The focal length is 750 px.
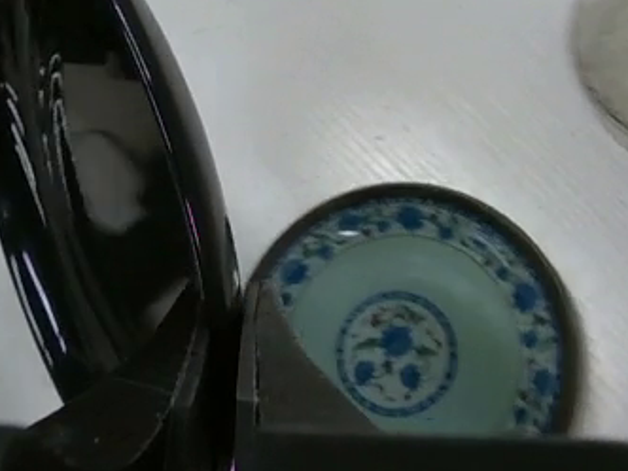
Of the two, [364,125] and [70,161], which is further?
[364,125]

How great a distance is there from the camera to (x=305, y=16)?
15.54 inches

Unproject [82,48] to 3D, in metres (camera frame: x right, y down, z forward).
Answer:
(-0.054, -0.044, 0.168)

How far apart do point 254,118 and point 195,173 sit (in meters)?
0.28

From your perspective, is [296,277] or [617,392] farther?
[296,277]

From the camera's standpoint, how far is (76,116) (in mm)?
183

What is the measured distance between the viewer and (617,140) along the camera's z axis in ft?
1.04

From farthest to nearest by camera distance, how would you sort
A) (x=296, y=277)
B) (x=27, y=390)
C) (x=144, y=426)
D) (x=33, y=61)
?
(x=27, y=390)
(x=296, y=277)
(x=33, y=61)
(x=144, y=426)

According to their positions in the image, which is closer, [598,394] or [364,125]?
[598,394]

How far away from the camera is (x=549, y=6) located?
34.3 cm

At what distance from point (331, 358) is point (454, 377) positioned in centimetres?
5.6

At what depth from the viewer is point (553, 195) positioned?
0.32 m

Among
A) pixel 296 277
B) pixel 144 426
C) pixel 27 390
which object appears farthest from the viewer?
pixel 27 390

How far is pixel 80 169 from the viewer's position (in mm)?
191

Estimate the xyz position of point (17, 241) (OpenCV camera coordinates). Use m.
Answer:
(-0.091, 0.002, 0.222)

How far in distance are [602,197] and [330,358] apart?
0.14 metres

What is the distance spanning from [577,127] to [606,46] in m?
0.04

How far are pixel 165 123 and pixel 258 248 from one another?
25.4 cm

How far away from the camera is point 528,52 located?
342 millimetres

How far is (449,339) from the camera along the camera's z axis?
1.057 feet

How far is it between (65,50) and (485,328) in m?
0.21

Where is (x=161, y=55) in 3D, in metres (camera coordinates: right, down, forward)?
(-0.026, -0.030, 0.122)

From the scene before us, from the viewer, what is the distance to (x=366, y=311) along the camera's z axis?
1.113 ft
